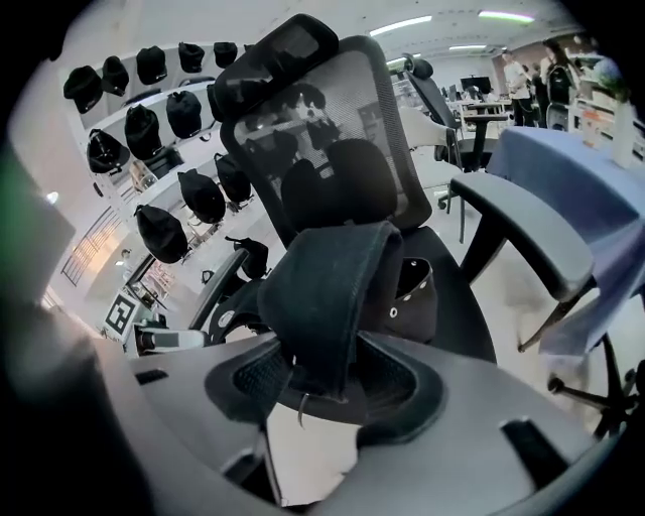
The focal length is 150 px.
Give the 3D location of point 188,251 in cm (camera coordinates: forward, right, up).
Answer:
(50.6, -57.0, 2.6)

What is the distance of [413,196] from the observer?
354mm

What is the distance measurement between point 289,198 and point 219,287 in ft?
1.034

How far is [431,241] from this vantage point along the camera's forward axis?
362 millimetres

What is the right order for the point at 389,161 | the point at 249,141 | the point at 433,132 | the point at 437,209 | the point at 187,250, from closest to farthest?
the point at 389,161, the point at 249,141, the point at 187,250, the point at 433,132, the point at 437,209

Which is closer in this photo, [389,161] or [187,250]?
[389,161]

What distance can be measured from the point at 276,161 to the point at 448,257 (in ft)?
1.727

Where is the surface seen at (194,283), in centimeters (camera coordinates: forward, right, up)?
(51.4, -55.2, -10.9)

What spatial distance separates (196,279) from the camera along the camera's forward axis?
52.3cm

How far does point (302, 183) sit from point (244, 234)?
0.470 meters

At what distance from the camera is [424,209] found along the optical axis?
1.234 ft

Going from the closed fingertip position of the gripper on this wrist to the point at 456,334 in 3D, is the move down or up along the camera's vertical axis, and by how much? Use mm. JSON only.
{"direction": "down", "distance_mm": 84}

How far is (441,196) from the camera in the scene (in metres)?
1.019

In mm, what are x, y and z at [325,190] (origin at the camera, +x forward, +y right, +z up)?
(406, -2, 188)

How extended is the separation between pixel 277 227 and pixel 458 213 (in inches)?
51.33

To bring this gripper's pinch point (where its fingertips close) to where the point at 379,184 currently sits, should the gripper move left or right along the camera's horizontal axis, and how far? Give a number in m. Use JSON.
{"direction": "right", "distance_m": 0.147}

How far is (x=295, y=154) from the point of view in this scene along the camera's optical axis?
0.369m

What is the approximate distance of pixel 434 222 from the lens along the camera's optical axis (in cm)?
100.4

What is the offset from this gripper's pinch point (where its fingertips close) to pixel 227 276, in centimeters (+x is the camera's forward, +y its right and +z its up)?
(22.8, -23.6, 0.6)

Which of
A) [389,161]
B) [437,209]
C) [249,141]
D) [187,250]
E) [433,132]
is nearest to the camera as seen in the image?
[389,161]

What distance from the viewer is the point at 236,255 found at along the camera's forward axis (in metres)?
0.374

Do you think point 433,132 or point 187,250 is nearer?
point 187,250

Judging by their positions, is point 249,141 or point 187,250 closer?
point 249,141

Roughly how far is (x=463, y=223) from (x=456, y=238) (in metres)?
0.142

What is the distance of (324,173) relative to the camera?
1.248ft

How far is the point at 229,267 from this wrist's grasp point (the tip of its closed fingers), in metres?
0.338

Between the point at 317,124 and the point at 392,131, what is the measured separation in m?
0.187
